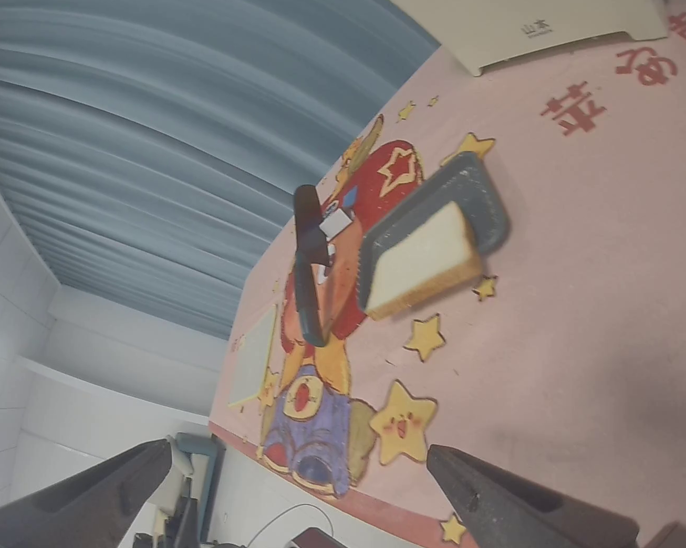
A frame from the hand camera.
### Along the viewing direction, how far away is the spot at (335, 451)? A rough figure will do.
Its depth is about 9 inches.

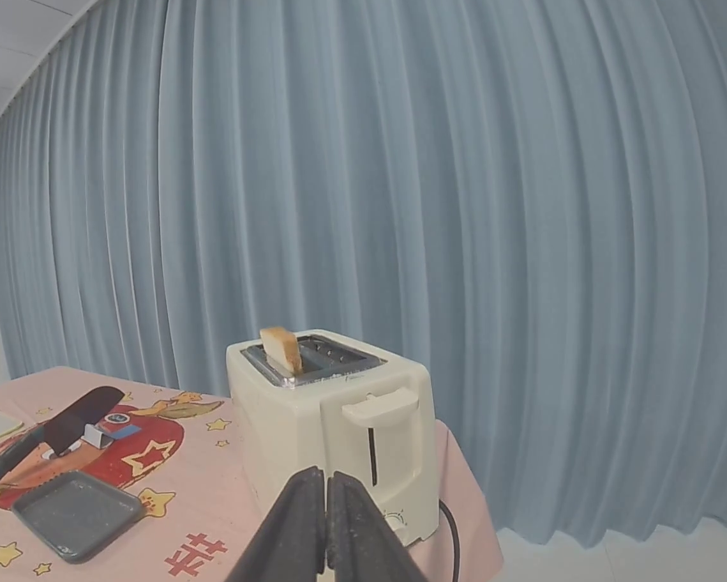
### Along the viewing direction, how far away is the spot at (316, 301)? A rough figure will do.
Its depth is about 40 inches.

